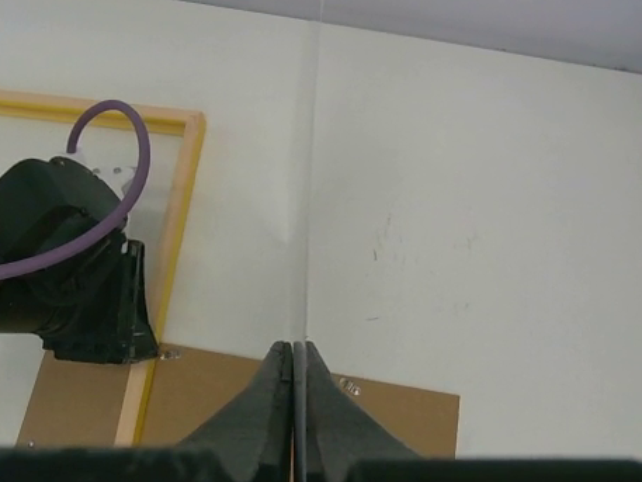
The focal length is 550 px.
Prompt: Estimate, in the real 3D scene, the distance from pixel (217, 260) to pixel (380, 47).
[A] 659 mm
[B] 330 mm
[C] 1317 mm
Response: B

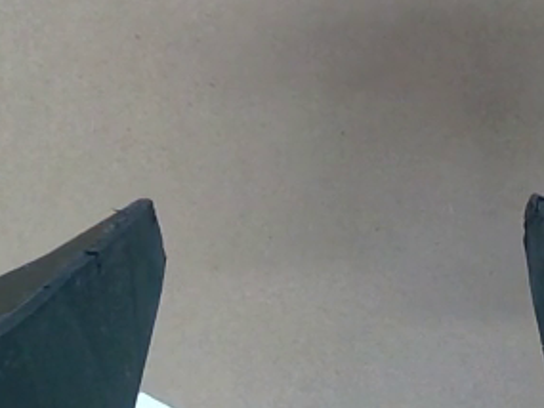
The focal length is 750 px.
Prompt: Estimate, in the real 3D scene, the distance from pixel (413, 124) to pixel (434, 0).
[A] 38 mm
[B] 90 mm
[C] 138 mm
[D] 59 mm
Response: A

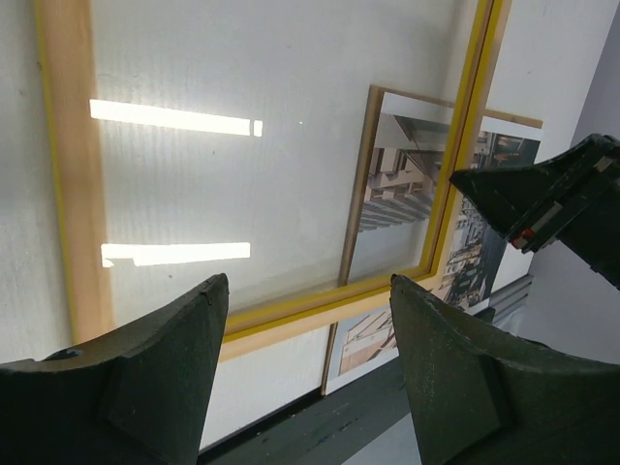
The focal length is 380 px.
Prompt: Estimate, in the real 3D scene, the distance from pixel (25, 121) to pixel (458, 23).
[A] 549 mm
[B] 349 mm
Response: B

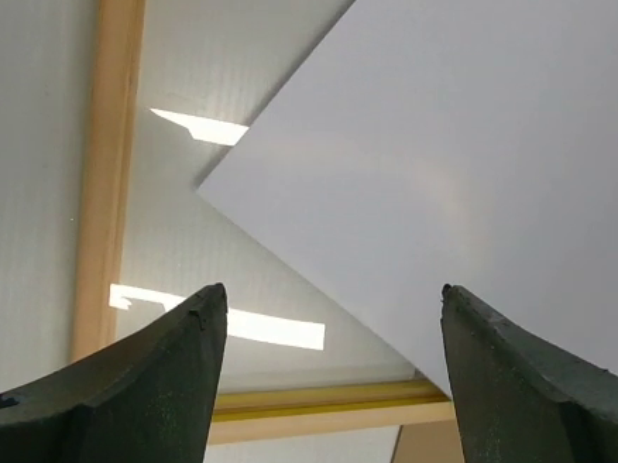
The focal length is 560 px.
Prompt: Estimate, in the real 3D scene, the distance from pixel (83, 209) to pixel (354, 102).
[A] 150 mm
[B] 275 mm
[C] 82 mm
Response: A

